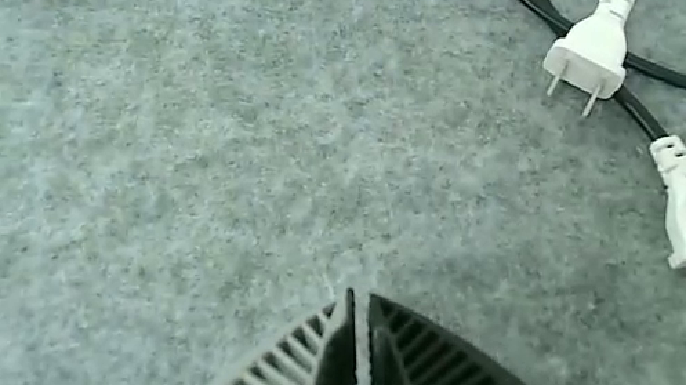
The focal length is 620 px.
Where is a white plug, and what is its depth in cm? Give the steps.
Position in the image: (584, 58)
Edges: (576, 24), (625, 70)
Size in pixels = √((625 - 576)² + (70 - 24)²) = 67 px
Actual size ≈ 2.1 cm
Distance from the camera = focal length × actual size / size in pixels = 620 × 2.1 / 67 = 19.4 cm
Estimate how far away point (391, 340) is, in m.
0.112
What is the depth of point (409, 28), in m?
0.218
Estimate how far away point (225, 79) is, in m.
0.212
